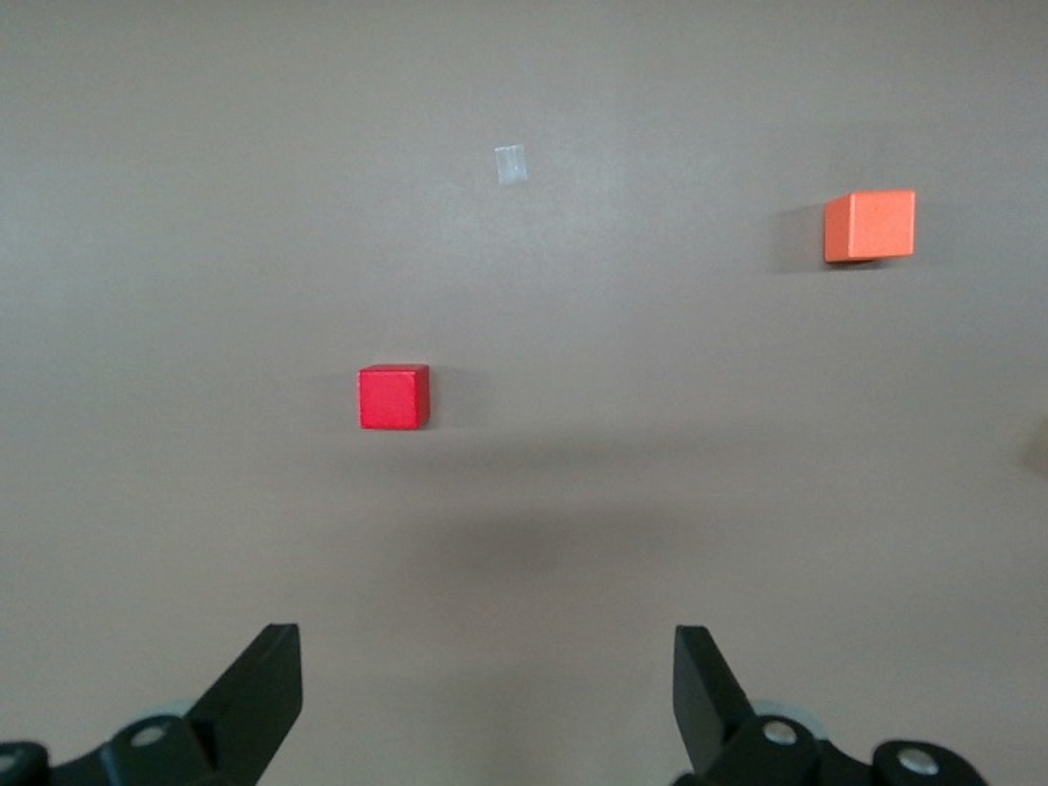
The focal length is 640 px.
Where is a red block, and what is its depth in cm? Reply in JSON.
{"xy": [395, 392], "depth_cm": 51.4}
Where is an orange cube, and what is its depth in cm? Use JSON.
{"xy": [871, 225], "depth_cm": 48.3}
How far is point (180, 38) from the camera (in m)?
0.53
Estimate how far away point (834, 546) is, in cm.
57.2
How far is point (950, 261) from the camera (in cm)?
53.3
